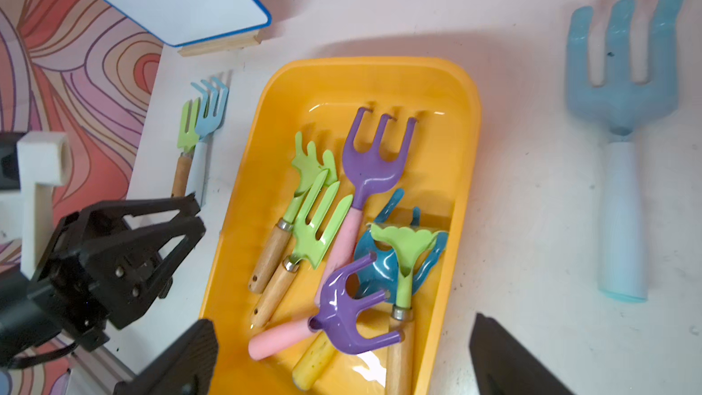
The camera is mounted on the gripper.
<question>What distance along the pointing axis separates the jaws from the wooden handle at x=279, y=235 (inches)? Format: JSON</question>
<answer>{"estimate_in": 9.1}</answer>
<question>hmm, the wooden handle at x=279, y=235... left of my hand or right? Format: JSON</question>
<answer>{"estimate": "left"}</answer>
